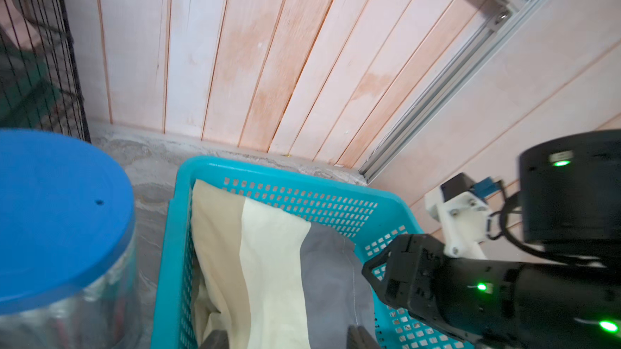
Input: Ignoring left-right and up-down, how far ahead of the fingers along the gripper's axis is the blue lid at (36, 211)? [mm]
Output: 14 mm
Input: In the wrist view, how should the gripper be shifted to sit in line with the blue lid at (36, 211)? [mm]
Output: left by 93 mm, then up by 45 mm
